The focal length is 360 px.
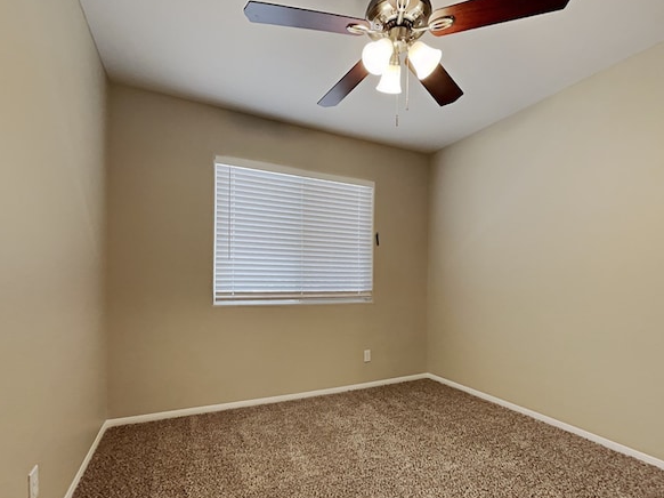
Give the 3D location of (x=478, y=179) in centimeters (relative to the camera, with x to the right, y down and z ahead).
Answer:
(137, -64, 335)

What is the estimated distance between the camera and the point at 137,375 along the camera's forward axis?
2.63m

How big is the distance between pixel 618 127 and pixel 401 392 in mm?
2660

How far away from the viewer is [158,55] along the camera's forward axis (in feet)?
7.51

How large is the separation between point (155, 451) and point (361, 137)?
305cm

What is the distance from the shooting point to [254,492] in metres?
1.78

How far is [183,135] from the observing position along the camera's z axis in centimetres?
284

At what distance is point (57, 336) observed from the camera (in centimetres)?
154

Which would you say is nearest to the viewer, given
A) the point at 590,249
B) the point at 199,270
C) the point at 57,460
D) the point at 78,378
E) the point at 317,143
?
the point at 57,460

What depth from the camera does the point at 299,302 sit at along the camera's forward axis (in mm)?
3230

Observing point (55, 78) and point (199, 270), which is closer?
point (55, 78)

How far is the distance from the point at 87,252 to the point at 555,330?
3.16m

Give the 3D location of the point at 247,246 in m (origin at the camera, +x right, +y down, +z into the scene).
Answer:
(-0.72, -0.02, 3.04)

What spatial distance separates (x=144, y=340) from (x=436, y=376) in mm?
2818

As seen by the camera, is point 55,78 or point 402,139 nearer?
point 55,78

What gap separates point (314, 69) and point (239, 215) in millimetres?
1281

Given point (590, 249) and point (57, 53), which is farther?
point (590, 249)

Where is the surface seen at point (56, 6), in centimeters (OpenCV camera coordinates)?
(-118, -103, 157)

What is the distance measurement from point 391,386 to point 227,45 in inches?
124

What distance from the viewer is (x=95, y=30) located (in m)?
2.07

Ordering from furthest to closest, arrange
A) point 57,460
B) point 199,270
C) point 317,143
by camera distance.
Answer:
point 317,143 → point 199,270 → point 57,460

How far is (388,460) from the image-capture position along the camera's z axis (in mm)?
2095

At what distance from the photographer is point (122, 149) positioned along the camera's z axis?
2.65 m
